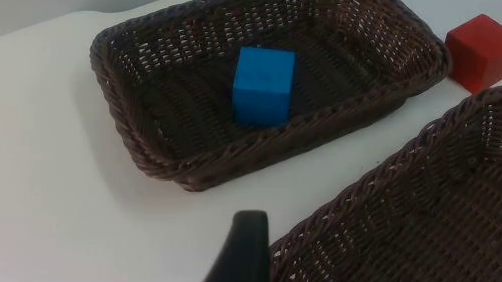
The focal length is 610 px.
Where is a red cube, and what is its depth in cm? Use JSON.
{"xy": [483, 52], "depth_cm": 57.0}
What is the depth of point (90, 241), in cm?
49.7
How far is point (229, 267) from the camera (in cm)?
9.2
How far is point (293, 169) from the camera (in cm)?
54.1
